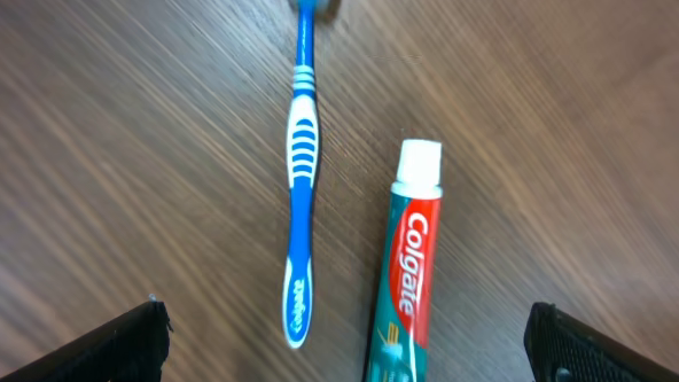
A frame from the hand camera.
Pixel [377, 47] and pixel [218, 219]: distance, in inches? 4.1
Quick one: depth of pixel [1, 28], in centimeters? 15.5
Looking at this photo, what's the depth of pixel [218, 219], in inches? 6.7
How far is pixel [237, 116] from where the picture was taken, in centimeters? 16.3
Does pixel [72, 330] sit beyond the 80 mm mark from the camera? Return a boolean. true
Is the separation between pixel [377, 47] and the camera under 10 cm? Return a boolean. false
